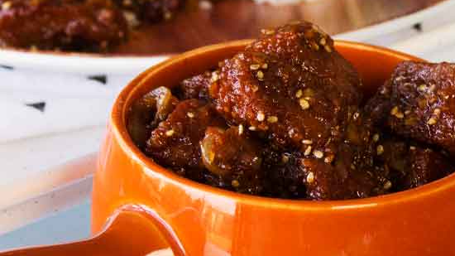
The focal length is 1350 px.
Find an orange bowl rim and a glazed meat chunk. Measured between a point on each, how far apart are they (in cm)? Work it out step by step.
Orange bowl rim: pixel (278, 202), depth: about 36.4 cm
Glazed meat chunk: pixel (291, 90), depth: about 38.5 cm
Difference in the image plane: about 3.0 cm
Depth difference = 38.5 - 36.4 = 2.1 cm
Distance = sqrt(difference in the image plane^2 + depth difference^2) = sqrt(3.0^2 + 2.1^2) = 3.7 cm
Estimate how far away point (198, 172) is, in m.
0.380
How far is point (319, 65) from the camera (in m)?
0.389
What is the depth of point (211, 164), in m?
0.373
